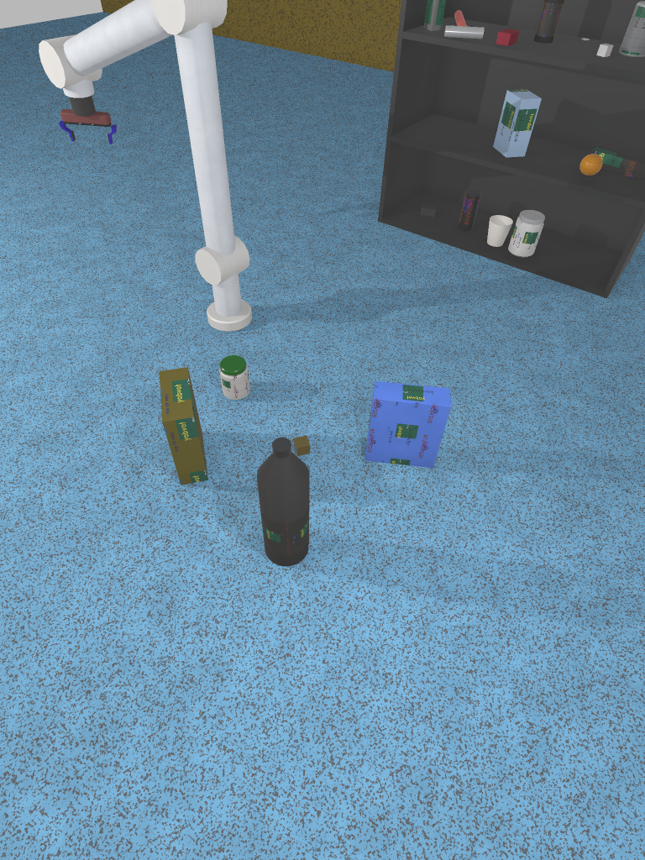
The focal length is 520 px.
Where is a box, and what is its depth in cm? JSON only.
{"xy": [182, 425], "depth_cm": 99.6}
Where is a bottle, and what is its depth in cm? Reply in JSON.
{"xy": [284, 505], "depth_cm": 84.7}
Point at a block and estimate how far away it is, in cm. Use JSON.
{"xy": [301, 445], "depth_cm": 117.2}
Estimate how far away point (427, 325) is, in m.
1.546
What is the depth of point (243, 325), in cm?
150.1
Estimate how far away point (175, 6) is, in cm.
96.0
